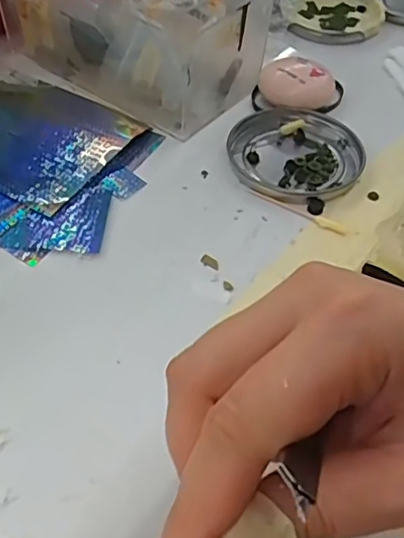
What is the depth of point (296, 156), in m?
0.345
